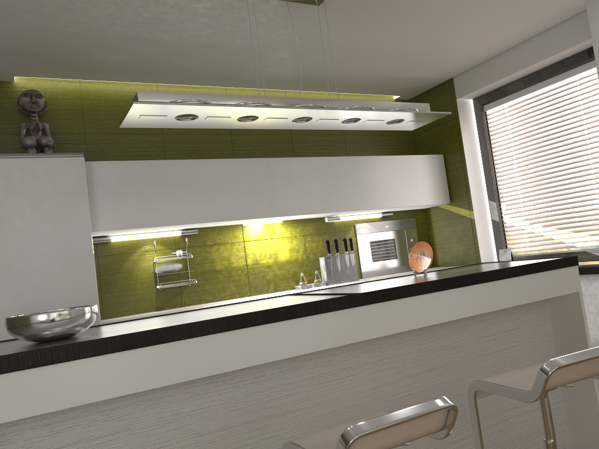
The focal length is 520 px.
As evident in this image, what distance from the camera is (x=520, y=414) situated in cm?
282

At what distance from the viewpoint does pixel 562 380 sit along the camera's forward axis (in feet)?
6.04

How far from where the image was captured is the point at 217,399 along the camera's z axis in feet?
6.72

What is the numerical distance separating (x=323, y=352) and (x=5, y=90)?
2.61 metres

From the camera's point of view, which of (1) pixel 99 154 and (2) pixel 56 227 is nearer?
(2) pixel 56 227

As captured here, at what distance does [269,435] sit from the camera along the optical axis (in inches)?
83.9

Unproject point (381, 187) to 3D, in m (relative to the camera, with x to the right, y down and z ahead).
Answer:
(0.66, -0.29, 4.17)

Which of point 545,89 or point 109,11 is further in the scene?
point 545,89

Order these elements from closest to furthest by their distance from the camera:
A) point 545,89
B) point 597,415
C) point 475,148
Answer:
point 597,415 → point 475,148 → point 545,89

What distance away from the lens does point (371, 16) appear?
9.99 ft

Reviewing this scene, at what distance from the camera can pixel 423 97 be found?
472 cm

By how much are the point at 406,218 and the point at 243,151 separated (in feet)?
6.12

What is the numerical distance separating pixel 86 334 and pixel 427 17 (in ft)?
8.53

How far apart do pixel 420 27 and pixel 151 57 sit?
1696mm

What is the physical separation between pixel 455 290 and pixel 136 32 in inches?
85.6

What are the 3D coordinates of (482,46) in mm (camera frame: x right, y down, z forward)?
(1324, -1286, 3746)

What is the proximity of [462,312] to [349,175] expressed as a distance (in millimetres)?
1827

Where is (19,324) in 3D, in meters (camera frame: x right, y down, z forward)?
(-0.96, 0.34, 1.78)

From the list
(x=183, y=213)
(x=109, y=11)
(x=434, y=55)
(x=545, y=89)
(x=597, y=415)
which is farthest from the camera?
(x=545, y=89)

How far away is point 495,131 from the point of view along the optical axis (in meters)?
12.2

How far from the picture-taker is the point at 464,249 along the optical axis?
174 inches

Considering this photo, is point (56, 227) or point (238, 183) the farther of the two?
point (238, 183)

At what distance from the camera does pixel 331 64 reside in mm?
3718
